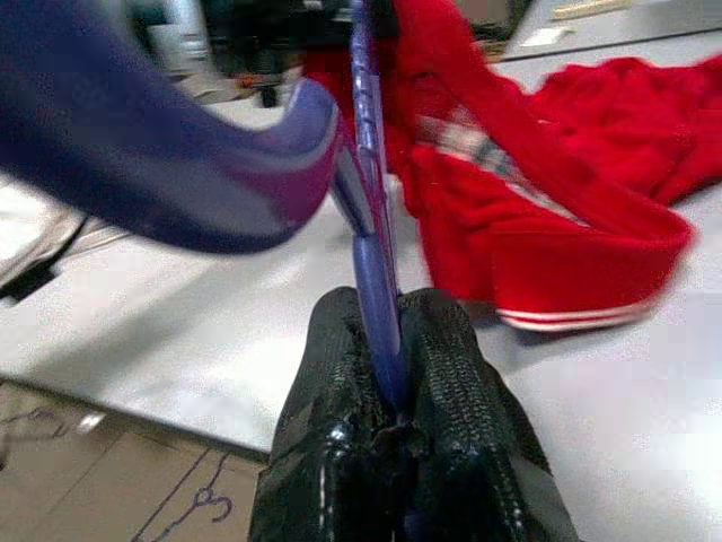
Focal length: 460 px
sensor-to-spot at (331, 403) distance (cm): 6.1
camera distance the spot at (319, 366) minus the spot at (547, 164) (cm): -17.7
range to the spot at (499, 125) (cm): 23.6
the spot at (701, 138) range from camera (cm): 30.8
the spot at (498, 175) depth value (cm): 25.4
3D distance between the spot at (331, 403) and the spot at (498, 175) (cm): 22.0
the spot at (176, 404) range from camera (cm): 27.1
